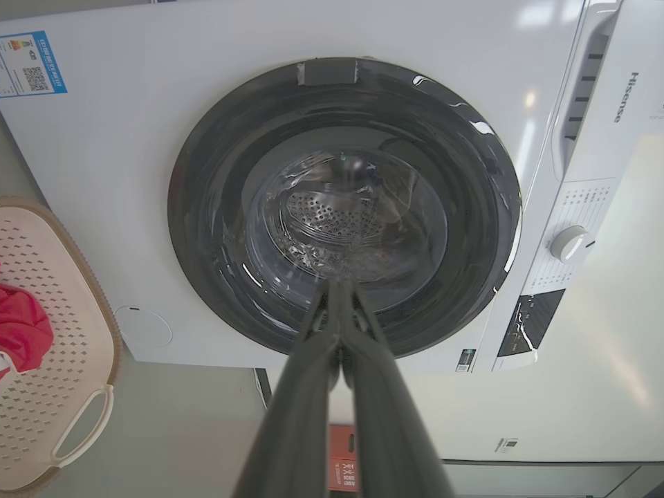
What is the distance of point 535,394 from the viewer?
2.490ft

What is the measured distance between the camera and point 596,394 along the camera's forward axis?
74.1 cm

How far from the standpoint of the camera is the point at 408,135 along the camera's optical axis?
0.416 m

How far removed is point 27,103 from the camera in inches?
17.26

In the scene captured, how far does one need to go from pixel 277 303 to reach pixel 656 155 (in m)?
0.600

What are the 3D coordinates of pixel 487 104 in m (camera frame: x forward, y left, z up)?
(0.394, -0.186, 0.174)

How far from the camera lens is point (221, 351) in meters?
0.688

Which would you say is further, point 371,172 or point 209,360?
point 209,360

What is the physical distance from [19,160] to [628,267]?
97.1 centimetres

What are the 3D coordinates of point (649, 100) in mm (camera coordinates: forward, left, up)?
(382, -387, 181)

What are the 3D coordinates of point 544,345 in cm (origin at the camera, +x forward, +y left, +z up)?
(66.4, -42.4, -19.3)

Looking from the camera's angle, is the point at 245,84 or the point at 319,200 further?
the point at 319,200

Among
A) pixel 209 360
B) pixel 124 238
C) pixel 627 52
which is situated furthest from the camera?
pixel 209 360

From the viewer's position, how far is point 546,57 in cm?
36.2

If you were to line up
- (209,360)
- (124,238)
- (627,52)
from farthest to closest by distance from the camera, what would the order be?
(209,360), (124,238), (627,52)

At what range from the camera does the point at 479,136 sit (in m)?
0.397

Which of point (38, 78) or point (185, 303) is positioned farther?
point (185, 303)

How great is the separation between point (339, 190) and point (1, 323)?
0.460m

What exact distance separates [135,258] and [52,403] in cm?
22.9

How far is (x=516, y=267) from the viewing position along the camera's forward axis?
528mm

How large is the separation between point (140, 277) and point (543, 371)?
0.815 meters

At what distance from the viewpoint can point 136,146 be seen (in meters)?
0.459

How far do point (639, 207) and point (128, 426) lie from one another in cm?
104.9
